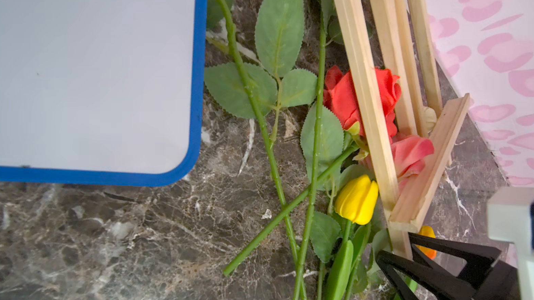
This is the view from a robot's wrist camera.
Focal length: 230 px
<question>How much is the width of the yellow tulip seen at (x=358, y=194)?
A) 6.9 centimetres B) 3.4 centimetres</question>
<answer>B</answer>
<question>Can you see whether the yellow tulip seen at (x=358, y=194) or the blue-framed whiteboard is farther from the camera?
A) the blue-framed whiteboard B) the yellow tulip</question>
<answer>B</answer>
